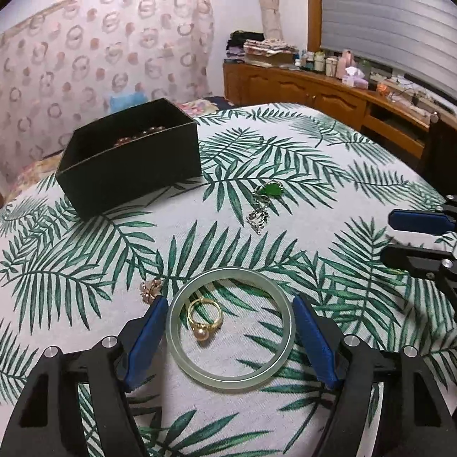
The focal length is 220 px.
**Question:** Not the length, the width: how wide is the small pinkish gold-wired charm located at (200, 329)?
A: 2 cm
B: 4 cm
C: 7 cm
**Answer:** A: 2 cm

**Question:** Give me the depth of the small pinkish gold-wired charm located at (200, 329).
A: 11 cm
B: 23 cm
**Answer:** A: 11 cm

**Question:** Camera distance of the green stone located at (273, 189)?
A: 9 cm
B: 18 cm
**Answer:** B: 18 cm

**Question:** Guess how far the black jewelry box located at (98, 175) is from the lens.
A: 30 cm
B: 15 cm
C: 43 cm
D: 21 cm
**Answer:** B: 15 cm

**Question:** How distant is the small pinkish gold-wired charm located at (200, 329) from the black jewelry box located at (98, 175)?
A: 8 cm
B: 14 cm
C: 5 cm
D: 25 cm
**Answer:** B: 14 cm

